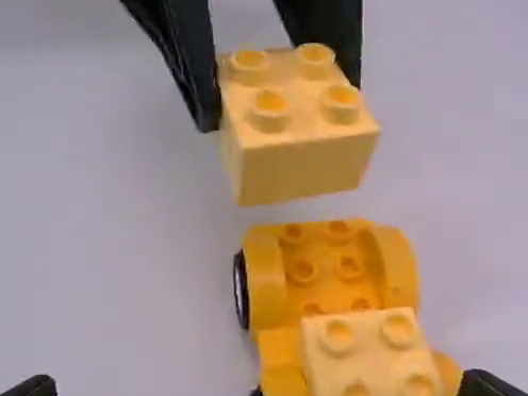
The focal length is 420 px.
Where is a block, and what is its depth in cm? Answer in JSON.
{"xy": [299, 129], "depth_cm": 9.0}
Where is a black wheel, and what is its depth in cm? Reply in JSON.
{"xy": [235, 267], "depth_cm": 14.5}
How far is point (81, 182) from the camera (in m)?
0.192
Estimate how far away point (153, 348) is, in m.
0.147
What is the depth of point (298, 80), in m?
0.099
